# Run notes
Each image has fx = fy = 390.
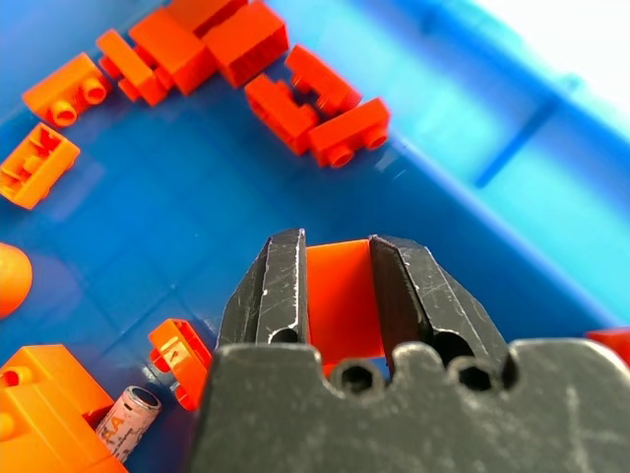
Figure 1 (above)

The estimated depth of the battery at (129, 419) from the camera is 0.135 m.
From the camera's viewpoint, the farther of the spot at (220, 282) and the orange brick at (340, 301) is the spot at (220, 282).
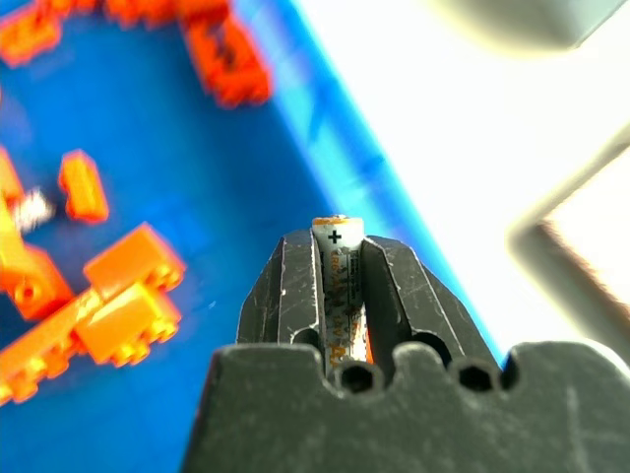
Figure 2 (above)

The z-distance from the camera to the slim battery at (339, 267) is 0.100 m.
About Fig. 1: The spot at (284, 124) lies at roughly 0.156 m from the camera.
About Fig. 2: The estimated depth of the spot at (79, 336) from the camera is 0.153 m.
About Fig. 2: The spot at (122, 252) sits 0.156 m from the camera.
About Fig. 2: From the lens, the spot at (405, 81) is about 0.200 m away.
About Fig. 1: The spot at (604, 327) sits 0.127 m from the camera.
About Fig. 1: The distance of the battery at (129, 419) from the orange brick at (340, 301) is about 0.092 m.
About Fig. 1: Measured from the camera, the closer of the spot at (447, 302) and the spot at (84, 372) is the spot at (447, 302).
